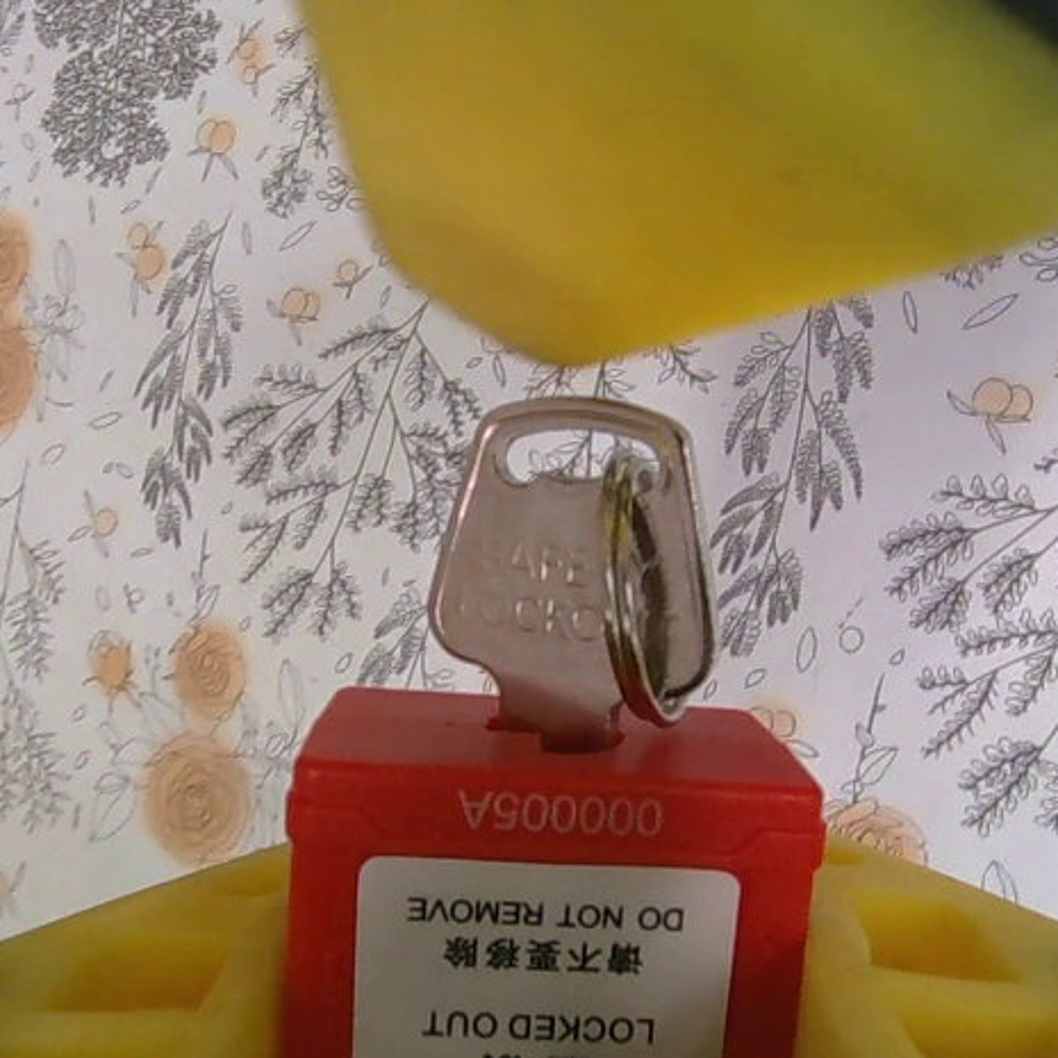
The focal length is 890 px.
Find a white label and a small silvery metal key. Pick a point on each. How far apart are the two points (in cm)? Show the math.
White label: pixel (503, 977), depth: about 6.2 cm
Small silvery metal key: pixel (574, 590), depth: about 6.5 cm
Gap in the image plane: about 2.7 cm
Depth gap = 6.5 - 6.2 = 0.3 cm
Total distance = sqrt(gap in the image plane^2 + depth gap^2) = sqrt(2.7^2 + 0.3^2) = 2.7 cm
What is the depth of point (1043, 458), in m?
0.214
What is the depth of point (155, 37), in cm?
30.4
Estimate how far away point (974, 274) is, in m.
0.220
